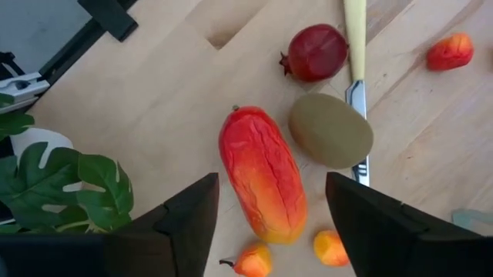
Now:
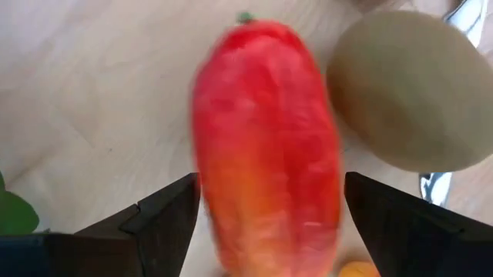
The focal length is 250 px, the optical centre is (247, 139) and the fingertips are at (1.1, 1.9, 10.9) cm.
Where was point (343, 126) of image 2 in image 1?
[301, 149]
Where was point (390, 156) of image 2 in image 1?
[323, 161]
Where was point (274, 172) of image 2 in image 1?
[267, 170]
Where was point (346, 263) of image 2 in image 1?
[319, 233]
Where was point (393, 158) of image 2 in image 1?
[325, 162]
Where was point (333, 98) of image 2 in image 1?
[292, 135]
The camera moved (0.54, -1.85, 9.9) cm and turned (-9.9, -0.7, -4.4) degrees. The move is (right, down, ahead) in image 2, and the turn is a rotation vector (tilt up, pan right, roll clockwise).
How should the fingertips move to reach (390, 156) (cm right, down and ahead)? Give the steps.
Match in image 1: (323, 161)
Lens distortion: small
Corrected for the turn = (323, 161) rotated by (9.9, 0.7, 4.4) degrees = (326, 124)
Disparity in x = 326 - 390 = -64 px
Pixels from centre = 326 - 247 = 79 px
Depth = (focal length × move right - pixels from centre × move ahead) / disparity = (250 × 0.54 - 79 × 9.9) / (-64) = (135 - 782.1) / (-64) = -647.1 / (-64) = 10.1 cm
Right of the camera = (x - centre x) × depth / focal length = (390 - 247) × 10.1 / 250 = 5.8 cm
Down from the camera = (y - centre y) × depth / focal length = (156 - 139) × 10.1 / 250 = 0.7 cm
From the fingertips = (right, down, depth) - fingertips = (5.8, 0.7, 10.1) - (1.1, 1.9, 10.9) = (4.7, -1.2, -0.8) cm
Would closing now pinch that exact spot? maybe
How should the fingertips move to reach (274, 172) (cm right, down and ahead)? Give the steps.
Match in image 1: (267, 170)
Lens distortion: small
Corrected for the turn = (267, 170) rotated by (9.9, 0.7, 4.4) degrees = (269, 128)
Disparity in y = 128 - 172 = -44 px
Pixels from centre = 128 - 139 = -11 px
Depth = (focal length × move down - pixels from centre × move ahead) / disparity = (250 × (-1.85) - (-11) × 9.9) / (-44) = (-462.5 - (-108.9)) / (-44) = -353.6 / (-44) = 8.0 cm
Right of the camera = (x - centre x) × depth / focal length = (274 - 247) × 8.0 / 250 = 0.9 cm
Down from the camera = (y - centre y) × depth / focal length = (172 - 139) × 8.0 / 250 = 1.1 cm
From the fingertips = (right, down, depth) - fingertips = (0.9, 1.1, 8.0) - (1.1, 1.9, 10.9) = (-0.2, -0.8, -2.9) cm
Would closing now pinch that exact spot? maybe
